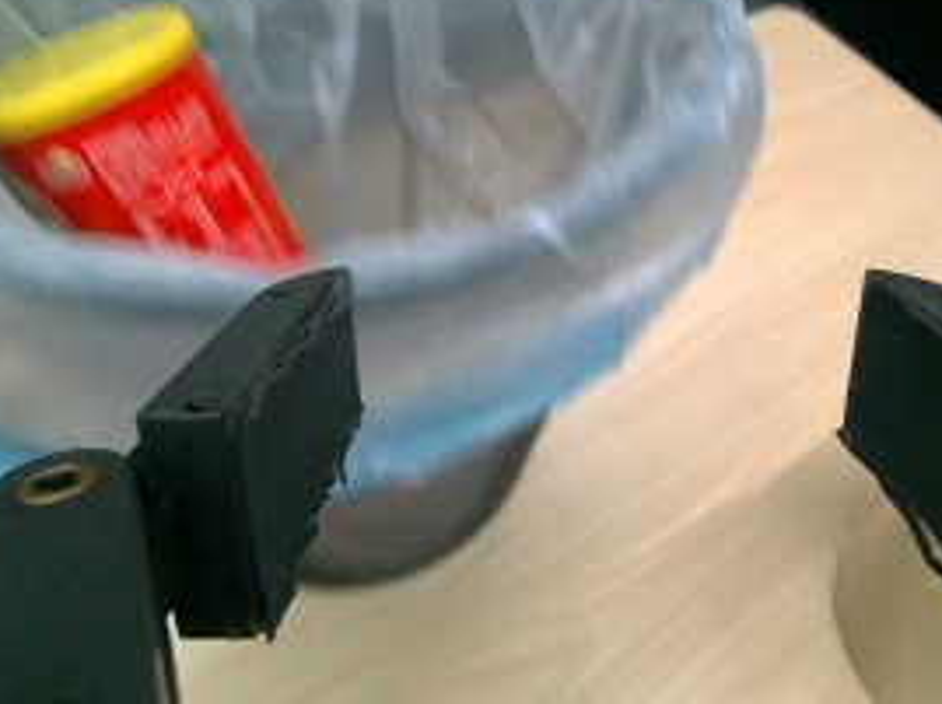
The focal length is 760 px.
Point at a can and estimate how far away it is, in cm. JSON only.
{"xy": [103, 117], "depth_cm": 20.7}
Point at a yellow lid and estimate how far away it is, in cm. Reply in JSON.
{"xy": [103, 61], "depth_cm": 20.8}
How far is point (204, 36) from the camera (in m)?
0.305
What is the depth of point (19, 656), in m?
0.047
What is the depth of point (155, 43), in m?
0.213
